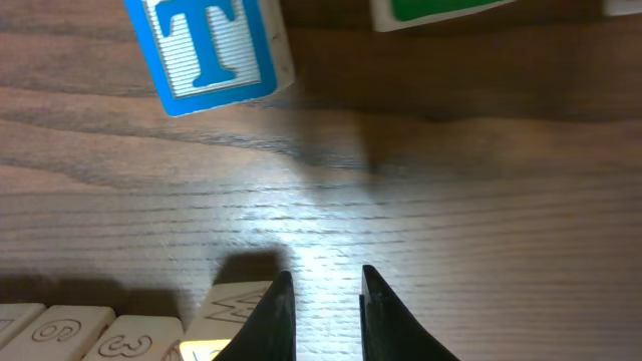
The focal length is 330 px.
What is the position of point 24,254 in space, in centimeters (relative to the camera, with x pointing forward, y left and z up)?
(13.7, 12.5, -3.2)

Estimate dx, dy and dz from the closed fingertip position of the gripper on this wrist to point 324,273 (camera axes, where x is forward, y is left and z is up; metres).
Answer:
(0.036, -0.003, -0.003)

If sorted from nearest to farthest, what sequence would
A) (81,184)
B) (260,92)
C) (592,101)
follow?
(260,92) → (592,101) → (81,184)

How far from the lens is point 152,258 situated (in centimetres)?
13.4

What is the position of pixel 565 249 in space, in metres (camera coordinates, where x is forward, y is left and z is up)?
(0.120, -0.092, -0.026)

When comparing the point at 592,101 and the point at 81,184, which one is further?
the point at 81,184

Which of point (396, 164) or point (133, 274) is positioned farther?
point (133, 274)

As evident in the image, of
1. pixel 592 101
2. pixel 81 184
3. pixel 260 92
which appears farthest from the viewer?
pixel 81 184

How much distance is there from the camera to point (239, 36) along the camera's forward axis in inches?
2.90

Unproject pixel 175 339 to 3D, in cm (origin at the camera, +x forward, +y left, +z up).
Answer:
(13.4, 5.9, -6.7)

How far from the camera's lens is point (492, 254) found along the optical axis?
0.123m

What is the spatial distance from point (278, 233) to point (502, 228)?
83mm

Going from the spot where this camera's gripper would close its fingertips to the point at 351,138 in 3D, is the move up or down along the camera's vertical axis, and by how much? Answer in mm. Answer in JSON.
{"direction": "up", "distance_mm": 48}

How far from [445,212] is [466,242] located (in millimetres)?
15

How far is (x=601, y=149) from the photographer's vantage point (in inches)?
4.20

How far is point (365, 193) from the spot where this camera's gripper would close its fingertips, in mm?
41

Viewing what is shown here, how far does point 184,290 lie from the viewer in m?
0.138

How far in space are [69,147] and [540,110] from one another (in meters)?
0.164

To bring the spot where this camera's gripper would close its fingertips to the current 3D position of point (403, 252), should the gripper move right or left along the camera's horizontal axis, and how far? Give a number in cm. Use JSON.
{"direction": "right", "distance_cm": 3.3}

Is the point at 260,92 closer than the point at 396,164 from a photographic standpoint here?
Yes

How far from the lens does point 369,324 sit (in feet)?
0.259

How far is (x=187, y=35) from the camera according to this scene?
74 millimetres

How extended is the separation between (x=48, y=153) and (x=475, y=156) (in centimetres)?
15.5

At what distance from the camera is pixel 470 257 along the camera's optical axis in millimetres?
124

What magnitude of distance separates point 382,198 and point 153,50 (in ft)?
0.274

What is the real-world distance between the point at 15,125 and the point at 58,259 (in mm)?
57

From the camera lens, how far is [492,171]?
0.366 feet
